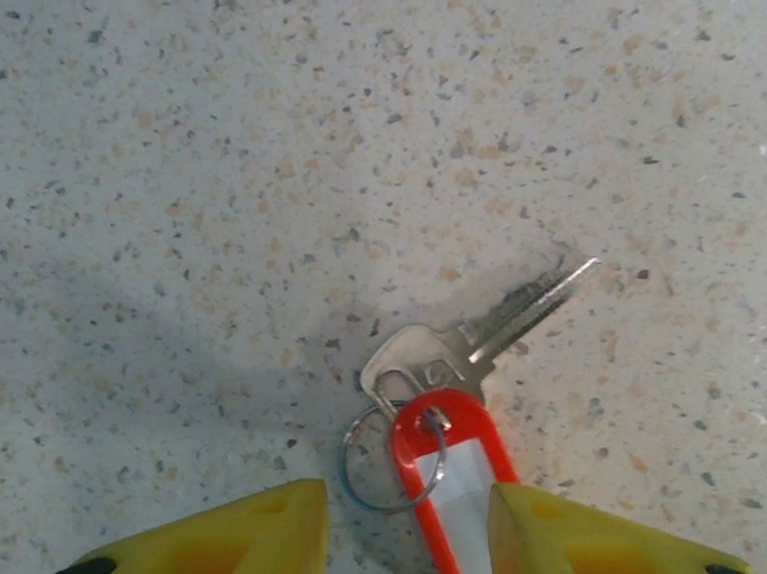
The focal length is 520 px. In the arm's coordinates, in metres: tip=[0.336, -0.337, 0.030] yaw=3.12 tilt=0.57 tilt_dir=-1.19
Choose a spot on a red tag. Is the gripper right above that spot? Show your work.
Red tag: at (456, 514)
Where the gripper would land: (424, 488)
Error right in the image ≈ 0.006 m
Error up in the image ≈ -0.006 m
Image right, in the arm's axes = (cos(yaw), sin(yaw)) = (cos(3.12), sin(3.12)) = (-1.000, 0.022)
Image up, in the arm's axes = (-sin(yaw), cos(yaw)) = (-0.022, -1.000)
Move = error right × image right + error up × image up = 0.006 × (-1.000, 0.022) + (-0.006) × (-0.022, -1.000) = (-0.006, 0.006) m
Target = tip + move = (0.336, -0.337) + (-0.006, 0.006) = (0.330, -0.331) m
Distance to move = √((-0.006)² + 0.006²) = 0.008 m
Lined up (within 0.02 m)? 0.008 < 0.02, so yes
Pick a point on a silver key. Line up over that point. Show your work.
Silver key: at (513, 321)
Where the gripper would land: (424, 488)
Error right in the image ≈ 0.018 m
Error up in the image ≈ 0.034 m
Image right, in the arm's axes = (cos(yaw), sin(yaw)) = (cos(3.12), sin(3.12)) = (-1.000, 0.022)
Image up, in the arm's axes = (-sin(yaw), cos(yaw)) = (-0.022, -1.000)
Move = error right × image right + error up × image up = 0.018 × (-1.000, 0.022) + 0.034 × (-0.022, -1.000) = (-0.019, -0.034) m
Target = tip + move = (0.336, -0.337) + (-0.019, -0.034) = (0.317, -0.371) m
Distance to move = √((-0.019)² + (-0.034)²) = 0.039 m
Lined up to begin with (within 0.02 m)? 0.039 ≥ 0.02, so no
